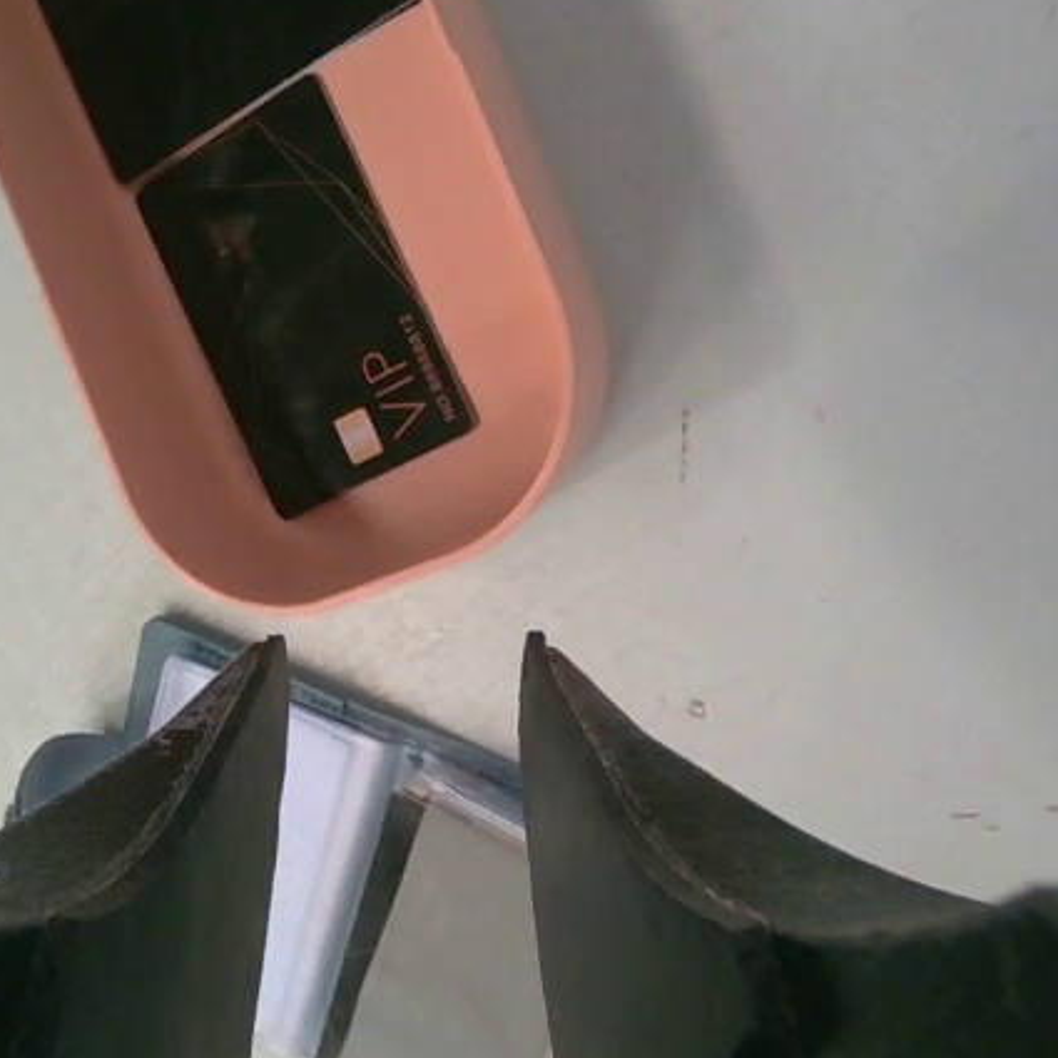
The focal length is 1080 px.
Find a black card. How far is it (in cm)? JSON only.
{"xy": [267, 225], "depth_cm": 24.3}
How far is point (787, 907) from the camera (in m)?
0.064
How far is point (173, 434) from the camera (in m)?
0.244
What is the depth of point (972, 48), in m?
0.192
